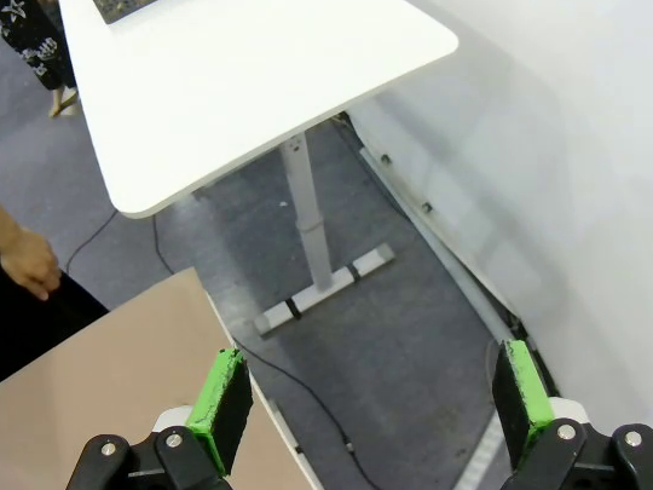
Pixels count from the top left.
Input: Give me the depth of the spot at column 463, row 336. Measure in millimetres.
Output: Somewhere near 1205 mm.
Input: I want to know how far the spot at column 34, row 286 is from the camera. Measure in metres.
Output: I'd say 0.544 m.
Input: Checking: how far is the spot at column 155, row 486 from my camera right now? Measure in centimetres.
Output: 8.6 cm, roughly.
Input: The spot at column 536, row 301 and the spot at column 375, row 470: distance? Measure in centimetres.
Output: I get 59.1 cm.
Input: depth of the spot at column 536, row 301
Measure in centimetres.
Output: About 94.7 cm.
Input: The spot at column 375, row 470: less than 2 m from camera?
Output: yes
